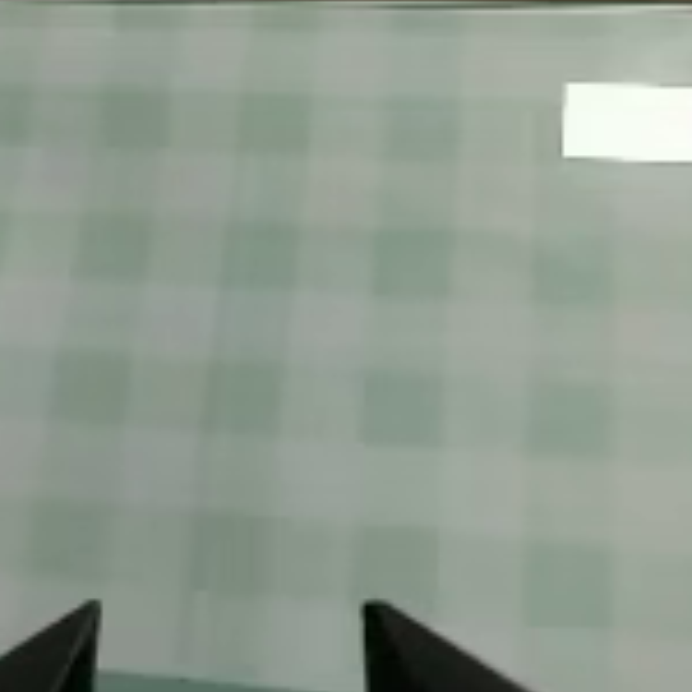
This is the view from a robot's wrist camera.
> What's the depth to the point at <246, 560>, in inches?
19.6 in
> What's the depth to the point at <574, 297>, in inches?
21.6 in
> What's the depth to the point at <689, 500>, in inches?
19.9 in
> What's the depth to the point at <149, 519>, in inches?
19.9 in
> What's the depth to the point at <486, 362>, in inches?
21.1 in
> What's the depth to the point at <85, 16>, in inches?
24.7 in
